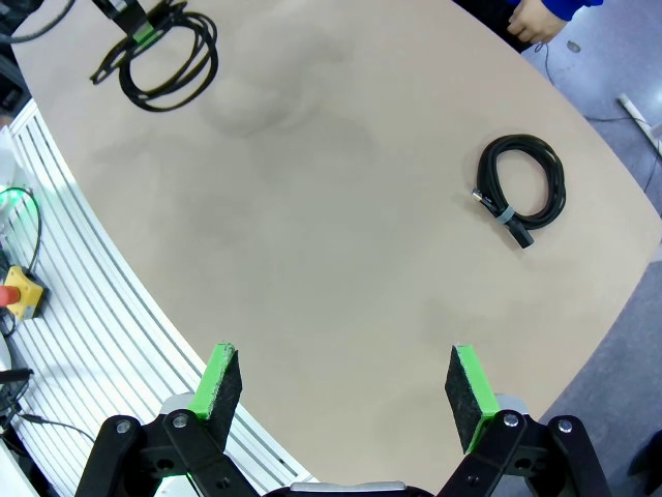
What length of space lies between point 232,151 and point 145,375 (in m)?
0.396

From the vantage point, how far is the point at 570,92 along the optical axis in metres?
1.380

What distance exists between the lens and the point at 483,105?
43.7 cm

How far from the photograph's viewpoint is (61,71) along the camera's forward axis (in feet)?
1.556

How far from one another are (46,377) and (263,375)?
52.9 centimetres

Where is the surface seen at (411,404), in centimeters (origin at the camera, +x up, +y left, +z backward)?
(-16.6, -8.9, -39.6)

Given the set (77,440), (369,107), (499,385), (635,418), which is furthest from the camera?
(635,418)

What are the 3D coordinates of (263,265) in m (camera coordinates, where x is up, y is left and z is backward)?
(-0.009, 0.079, -0.420)

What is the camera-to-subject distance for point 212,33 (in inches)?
18.44

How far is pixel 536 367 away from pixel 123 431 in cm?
44.6

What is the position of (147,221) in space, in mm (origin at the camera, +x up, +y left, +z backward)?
(47, 234, -432)

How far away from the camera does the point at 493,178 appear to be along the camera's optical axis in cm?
40.3

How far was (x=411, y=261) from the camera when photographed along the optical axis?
41.6 centimetres

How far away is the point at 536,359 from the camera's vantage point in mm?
396

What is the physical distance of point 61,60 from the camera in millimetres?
478

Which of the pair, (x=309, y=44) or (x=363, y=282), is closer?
(x=363, y=282)

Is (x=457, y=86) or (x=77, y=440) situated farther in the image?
(x=77, y=440)

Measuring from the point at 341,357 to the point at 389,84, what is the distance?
342 mm

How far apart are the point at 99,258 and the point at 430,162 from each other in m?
0.565

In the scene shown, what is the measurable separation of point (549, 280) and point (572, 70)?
163.6 cm

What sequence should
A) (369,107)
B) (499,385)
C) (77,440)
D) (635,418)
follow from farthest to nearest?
(635,418), (77,440), (369,107), (499,385)

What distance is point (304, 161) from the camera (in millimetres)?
434

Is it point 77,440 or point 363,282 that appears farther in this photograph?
point 77,440
